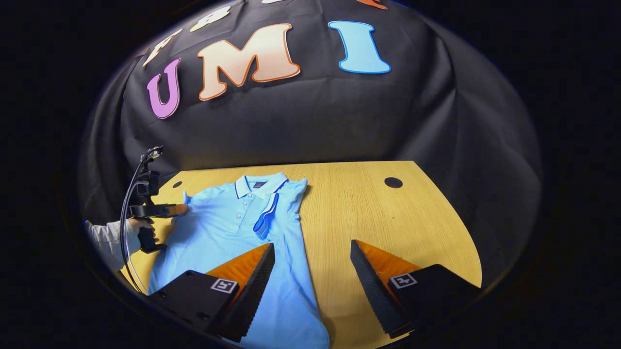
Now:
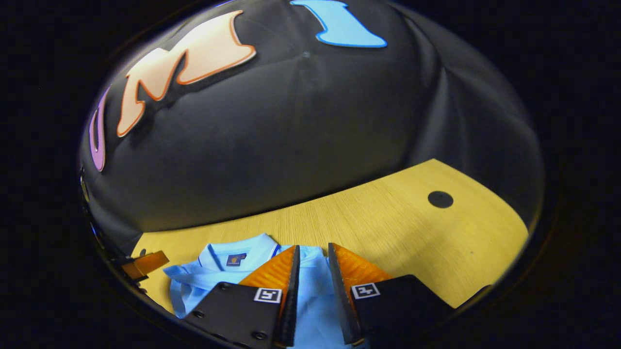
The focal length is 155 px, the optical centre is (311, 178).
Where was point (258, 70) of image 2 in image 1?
[300, 82]
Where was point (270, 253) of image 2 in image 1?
[280, 182]
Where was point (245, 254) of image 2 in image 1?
[266, 182]
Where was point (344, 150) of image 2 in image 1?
[341, 138]
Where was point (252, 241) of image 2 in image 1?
[272, 175]
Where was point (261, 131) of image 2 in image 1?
[295, 119]
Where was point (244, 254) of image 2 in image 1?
[265, 182]
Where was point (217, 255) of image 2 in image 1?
[248, 181]
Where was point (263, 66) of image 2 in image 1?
[303, 80]
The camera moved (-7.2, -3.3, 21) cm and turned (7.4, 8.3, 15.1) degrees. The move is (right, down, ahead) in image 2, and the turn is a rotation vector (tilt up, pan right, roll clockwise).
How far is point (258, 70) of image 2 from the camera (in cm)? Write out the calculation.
Same point in image 1: (300, 82)
Lens distortion: too large to triangulate
Depth ≈ 18.1 cm
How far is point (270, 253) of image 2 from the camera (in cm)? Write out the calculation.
Same point in image 1: (280, 182)
Lens distortion: too large to triangulate
Depth ≈ 20.3 cm
